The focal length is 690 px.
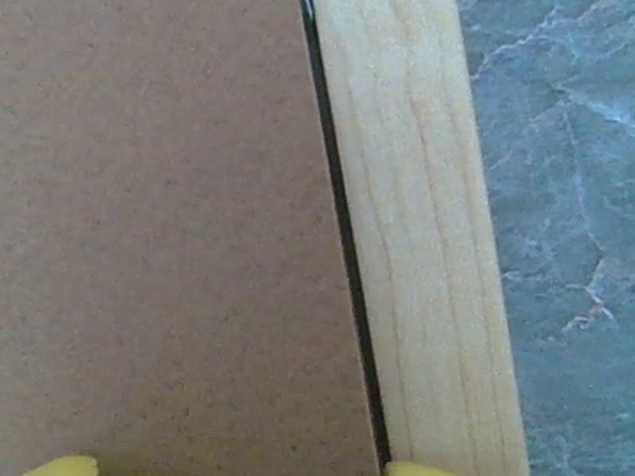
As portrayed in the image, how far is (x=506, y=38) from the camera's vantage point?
11.4 cm

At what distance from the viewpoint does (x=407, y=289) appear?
4.13 inches

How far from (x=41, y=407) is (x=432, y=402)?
63 mm

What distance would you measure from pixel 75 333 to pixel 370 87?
0.196 feet

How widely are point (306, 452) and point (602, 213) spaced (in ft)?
0.201

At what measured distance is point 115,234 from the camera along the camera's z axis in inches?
4.16

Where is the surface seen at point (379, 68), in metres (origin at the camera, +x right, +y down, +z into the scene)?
(0.009, -0.025, 0.102)

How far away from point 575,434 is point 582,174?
4.4cm

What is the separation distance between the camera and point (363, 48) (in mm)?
102

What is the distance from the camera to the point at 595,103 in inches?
4.52

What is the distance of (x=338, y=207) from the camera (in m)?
0.104

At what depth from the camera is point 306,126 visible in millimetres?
103

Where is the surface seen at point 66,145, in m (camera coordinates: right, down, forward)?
(-0.039, -0.014, 0.105)

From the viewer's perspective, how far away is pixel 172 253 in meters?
0.105

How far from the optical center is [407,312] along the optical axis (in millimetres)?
105

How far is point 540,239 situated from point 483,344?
0.023 metres

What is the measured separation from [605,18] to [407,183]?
0.141ft

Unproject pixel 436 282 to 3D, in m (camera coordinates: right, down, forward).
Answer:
(0.017, 0.007, 0.105)
